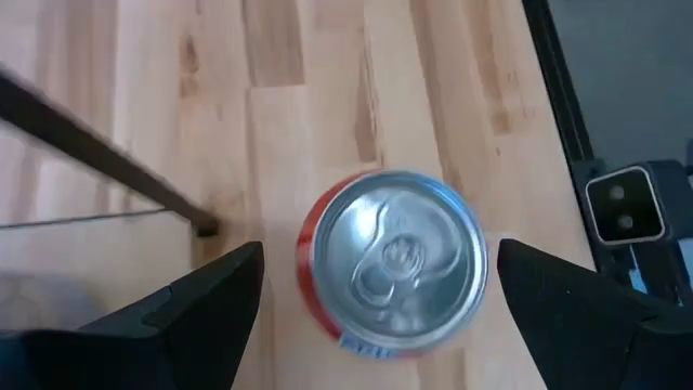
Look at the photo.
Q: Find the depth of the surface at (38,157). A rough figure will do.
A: 23 centimeters
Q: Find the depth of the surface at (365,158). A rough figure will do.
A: 25 centimeters
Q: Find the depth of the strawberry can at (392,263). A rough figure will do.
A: 11 centimeters
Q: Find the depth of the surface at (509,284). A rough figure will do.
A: 10 centimeters
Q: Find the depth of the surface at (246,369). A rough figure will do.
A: 21 centimeters
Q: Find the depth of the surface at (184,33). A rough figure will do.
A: 26 centimeters
